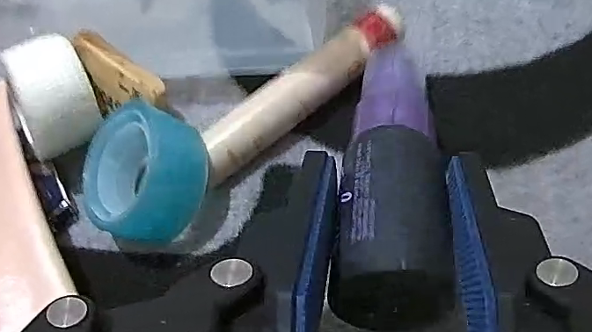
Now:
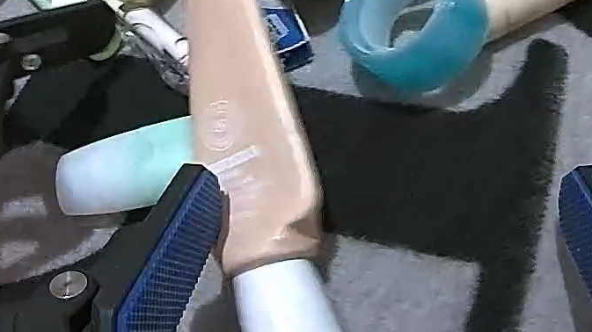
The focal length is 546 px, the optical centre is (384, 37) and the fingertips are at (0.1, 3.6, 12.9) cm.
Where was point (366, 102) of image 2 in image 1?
[124, 256]
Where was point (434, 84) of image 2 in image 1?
[174, 233]
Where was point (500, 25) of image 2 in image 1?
[226, 165]
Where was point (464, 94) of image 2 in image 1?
[205, 237]
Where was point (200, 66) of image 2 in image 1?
out of view
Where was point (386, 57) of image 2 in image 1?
[119, 220]
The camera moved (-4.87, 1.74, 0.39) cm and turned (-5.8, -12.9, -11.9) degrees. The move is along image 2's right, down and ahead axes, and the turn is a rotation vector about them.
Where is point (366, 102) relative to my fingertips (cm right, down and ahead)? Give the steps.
In image 1: (124, 256)
Lens distortion: too large to triangulate
Depth by eye ≈ 15.3 cm
Right of the camera = (x − centre x) × depth / focal length = (366 − 384) × 15.3 / 546 = -0.5 cm
Down from the camera = (y − centre y) × depth / focal length = (102 − 37) × 15.3 / 546 = 1.8 cm
Offset = (right, down, depth) − fingertips = (-0.5, 1.8, 15.3) − (0.1, 3.6, 12.9) = (-0.6, -1.8, 2.4) cm
Between the fingers? no
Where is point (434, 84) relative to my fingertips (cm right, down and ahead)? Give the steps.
In image 1: (174, 233)
Lens distortion: too large to triangulate
Depth by eye ≈ 14.4 cm
Right of the camera = (x − centre x) × depth / focal length = (434 − 384) × 14.4 / 546 = 1.3 cm
Down from the camera = (y − centre y) × depth / focal length = (84 − 37) × 14.4 / 546 = 1.2 cm
Offset = (right, down, depth) − fingertips = (1.3, 1.2, 14.4) − (0.1, 3.6, 12.9) = (1.2, -2.4, 1.5) cm
Between the fingers? no
